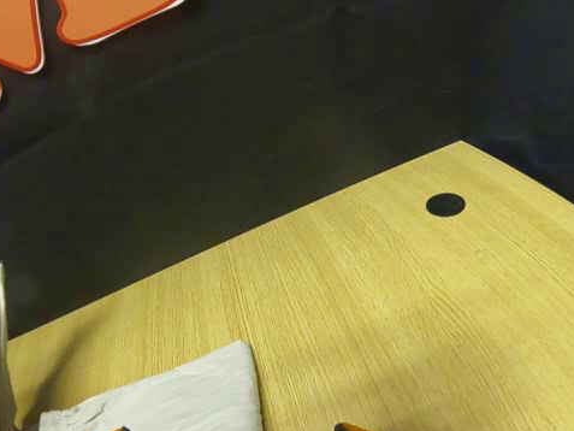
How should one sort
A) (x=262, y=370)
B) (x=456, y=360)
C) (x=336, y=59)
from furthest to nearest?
(x=336, y=59) → (x=262, y=370) → (x=456, y=360)

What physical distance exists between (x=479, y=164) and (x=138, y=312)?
56.4 centimetres

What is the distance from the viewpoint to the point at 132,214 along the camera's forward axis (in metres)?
0.514

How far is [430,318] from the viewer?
34.9 cm

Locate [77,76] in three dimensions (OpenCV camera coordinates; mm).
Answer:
(-228, -192, 373)

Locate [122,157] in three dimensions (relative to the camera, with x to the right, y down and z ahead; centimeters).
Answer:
(-20.4, -9.0, 45.5)

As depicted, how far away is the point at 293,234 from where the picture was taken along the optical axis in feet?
1.796

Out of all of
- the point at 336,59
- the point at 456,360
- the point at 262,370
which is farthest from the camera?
the point at 336,59

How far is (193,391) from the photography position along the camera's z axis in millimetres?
330

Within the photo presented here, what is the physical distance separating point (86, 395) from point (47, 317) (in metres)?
0.263

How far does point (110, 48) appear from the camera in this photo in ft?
1.197

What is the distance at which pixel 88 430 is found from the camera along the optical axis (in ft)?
0.994

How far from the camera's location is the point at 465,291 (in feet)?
1.180

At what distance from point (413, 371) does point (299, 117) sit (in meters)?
0.361

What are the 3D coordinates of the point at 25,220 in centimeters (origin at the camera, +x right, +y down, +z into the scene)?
(-37.0, -0.3, 46.4)

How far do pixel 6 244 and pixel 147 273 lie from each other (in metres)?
0.237

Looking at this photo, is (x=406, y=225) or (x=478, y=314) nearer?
(x=478, y=314)

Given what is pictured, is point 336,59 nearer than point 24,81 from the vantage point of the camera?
No

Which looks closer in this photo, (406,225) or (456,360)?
(456,360)

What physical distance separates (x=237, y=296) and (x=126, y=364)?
0.178 meters

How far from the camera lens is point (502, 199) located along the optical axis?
1.476ft

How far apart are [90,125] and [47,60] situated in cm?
11.1

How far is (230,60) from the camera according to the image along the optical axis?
0.418 meters
